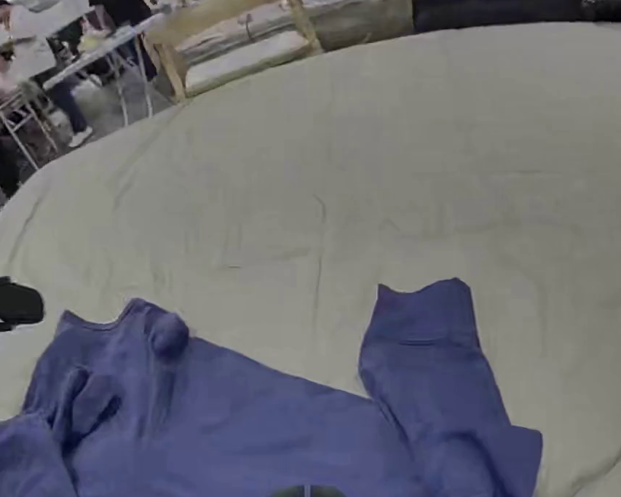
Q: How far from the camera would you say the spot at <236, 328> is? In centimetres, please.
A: 37.6 centimetres
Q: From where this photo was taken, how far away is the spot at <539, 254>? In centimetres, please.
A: 33.3 centimetres
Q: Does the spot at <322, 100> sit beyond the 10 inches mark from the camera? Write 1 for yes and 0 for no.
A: 1
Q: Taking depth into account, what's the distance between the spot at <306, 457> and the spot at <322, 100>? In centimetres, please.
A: 62.7 centimetres
